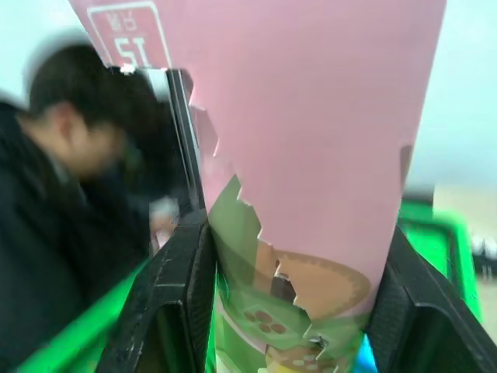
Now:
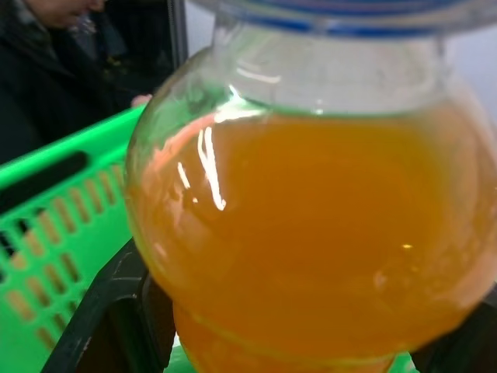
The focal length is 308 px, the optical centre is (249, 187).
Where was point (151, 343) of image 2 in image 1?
on the gripper
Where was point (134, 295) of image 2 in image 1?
on the gripper
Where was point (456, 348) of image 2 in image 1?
on the gripper
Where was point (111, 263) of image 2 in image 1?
on the gripper
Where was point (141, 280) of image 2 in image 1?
on the gripper
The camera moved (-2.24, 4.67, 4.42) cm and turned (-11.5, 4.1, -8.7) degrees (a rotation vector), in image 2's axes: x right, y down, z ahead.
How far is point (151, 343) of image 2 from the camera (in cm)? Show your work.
In image 1: it moves with the camera, so can't triangulate
Estimated depth ≈ 6.7 cm
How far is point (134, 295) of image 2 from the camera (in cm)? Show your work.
In image 1: it moves with the camera, so can't triangulate
Estimated depth ≈ 6.4 cm
